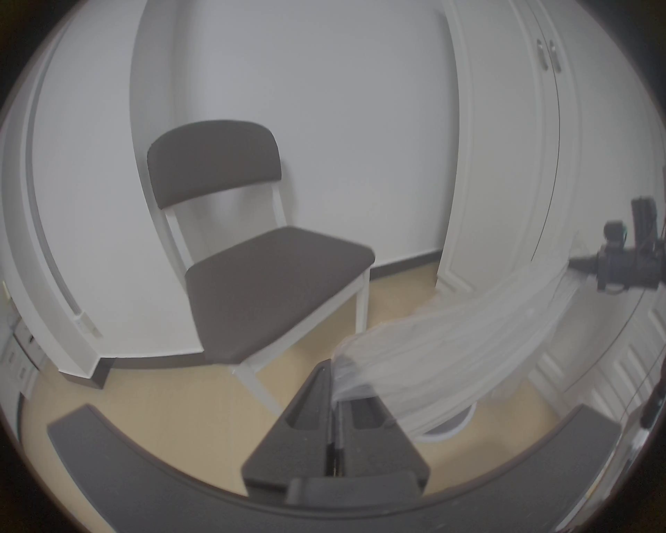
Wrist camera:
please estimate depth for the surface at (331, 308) 36.9 cm
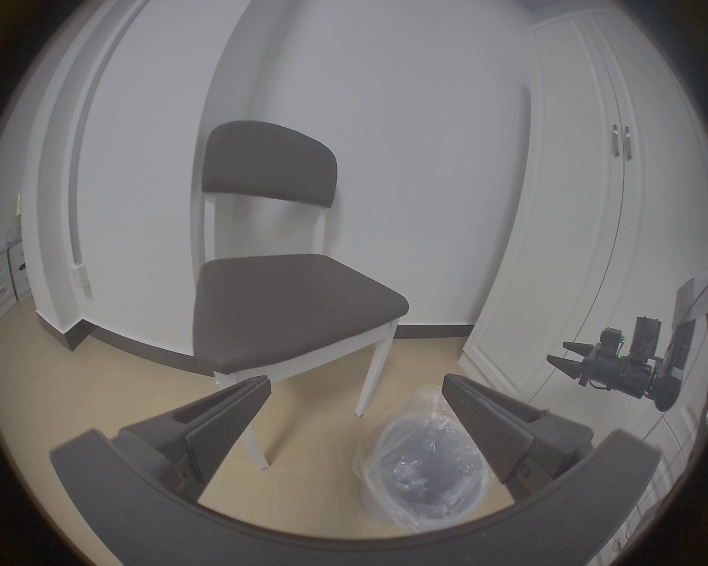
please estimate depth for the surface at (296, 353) 22.3 cm
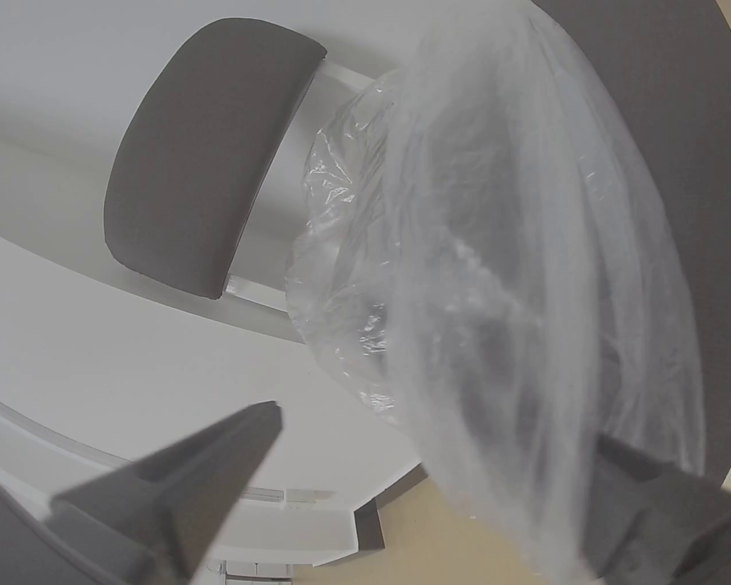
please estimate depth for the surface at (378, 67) 42.8 cm
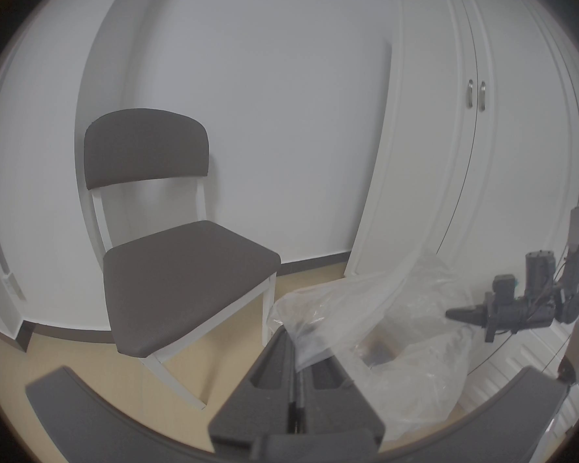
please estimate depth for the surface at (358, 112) 77.0 cm
